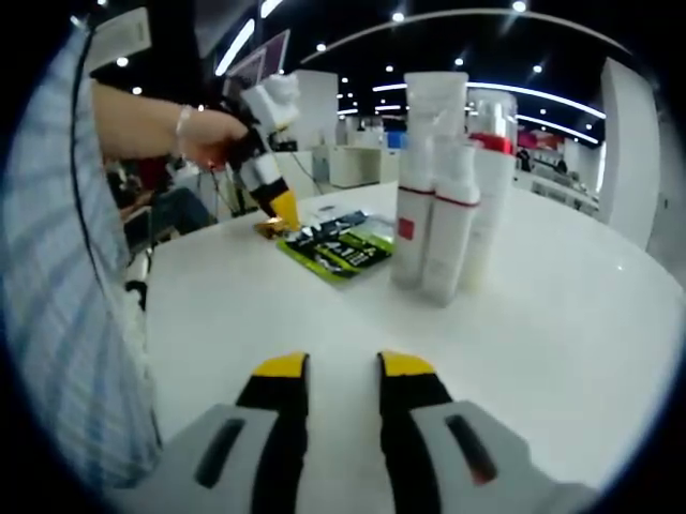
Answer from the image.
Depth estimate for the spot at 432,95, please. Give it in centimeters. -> Roughly 14.5 centimeters
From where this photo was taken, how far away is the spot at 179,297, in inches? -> Roughly 6.6 inches
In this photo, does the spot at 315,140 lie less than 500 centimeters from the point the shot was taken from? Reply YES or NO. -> YES
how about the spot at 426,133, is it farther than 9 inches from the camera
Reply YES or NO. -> NO
